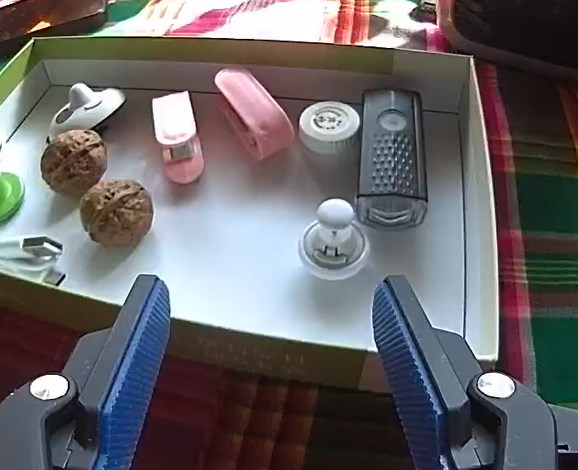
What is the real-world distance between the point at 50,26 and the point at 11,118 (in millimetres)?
103

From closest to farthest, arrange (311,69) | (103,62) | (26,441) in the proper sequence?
1. (26,441)
2. (311,69)
3. (103,62)

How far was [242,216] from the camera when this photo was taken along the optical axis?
212mm

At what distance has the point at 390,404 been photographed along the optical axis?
0.535 ft

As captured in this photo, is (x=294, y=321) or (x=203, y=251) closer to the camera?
(x=294, y=321)

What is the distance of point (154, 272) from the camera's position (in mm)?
198

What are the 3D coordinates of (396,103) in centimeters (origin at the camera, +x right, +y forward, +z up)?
(4.8, 21.5, 5.7)

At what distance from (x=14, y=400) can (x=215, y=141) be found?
0.18 m

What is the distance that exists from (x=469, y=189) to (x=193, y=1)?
239 mm

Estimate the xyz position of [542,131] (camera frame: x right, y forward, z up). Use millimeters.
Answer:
(131, 236, 49)

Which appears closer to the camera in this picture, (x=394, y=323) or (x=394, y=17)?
(x=394, y=323)

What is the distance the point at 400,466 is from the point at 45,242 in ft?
0.50

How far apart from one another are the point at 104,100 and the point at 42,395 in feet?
0.61

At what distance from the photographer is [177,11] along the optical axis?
1.055 ft

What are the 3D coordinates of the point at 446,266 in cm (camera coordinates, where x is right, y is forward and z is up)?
(6.0, 19.1, -1.3)

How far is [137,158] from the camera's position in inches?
9.28

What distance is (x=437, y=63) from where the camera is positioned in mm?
220

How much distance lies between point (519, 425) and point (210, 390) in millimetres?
118

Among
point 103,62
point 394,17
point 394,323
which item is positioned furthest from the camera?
point 394,17

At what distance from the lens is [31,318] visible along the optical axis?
18.6 cm

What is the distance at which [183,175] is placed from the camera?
0.714ft

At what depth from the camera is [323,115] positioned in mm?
219
